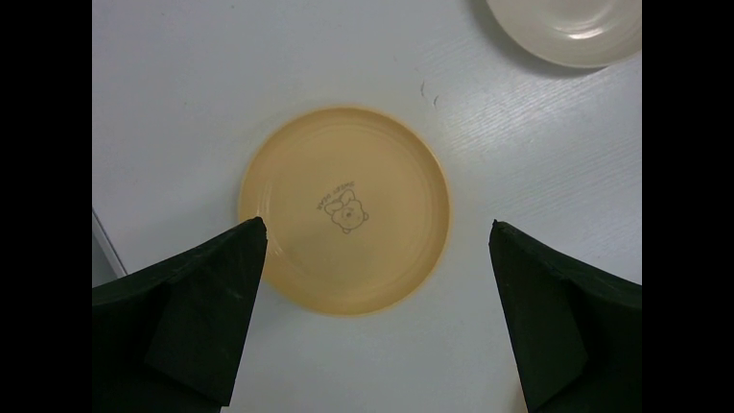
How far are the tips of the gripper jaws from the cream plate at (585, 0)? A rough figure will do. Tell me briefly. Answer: Around 336 mm, I'd say.
